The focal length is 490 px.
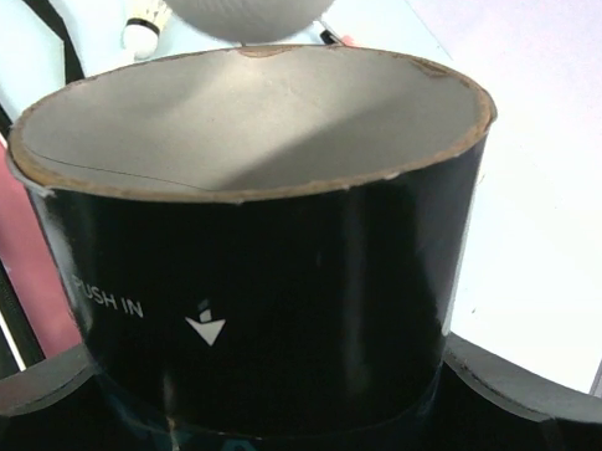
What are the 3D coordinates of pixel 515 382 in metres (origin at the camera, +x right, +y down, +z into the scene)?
(0.037, 0.027, 0.083)

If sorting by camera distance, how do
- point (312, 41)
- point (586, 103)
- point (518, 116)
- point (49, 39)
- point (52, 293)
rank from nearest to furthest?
point (52, 293), point (49, 39), point (312, 41), point (586, 103), point (518, 116)

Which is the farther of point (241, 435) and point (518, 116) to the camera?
point (518, 116)

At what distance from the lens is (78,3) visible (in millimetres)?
391

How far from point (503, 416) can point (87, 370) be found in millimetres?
71

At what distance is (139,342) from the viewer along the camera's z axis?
0.06m

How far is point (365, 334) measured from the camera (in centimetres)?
6.1

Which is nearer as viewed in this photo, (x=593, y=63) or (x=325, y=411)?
(x=325, y=411)

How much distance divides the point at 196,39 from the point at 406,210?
1.387 feet

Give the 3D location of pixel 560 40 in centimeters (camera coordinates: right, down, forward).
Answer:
(27.1, -19.3, 52.7)

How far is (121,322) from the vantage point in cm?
6.1

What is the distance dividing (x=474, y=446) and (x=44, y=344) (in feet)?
0.90

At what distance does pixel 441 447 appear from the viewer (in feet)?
0.31

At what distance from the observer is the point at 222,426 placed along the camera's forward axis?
0.07 m

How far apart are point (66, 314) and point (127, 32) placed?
0.743 ft

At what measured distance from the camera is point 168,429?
0.226 feet

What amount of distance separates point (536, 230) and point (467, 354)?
543mm

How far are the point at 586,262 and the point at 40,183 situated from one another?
2.219ft

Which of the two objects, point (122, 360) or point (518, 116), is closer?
point (122, 360)

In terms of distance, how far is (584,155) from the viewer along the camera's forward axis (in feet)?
1.90

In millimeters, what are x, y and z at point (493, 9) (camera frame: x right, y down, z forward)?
(210, -235, 549)

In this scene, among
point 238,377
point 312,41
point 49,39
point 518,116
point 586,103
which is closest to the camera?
point 238,377

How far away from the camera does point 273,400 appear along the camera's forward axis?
62 millimetres
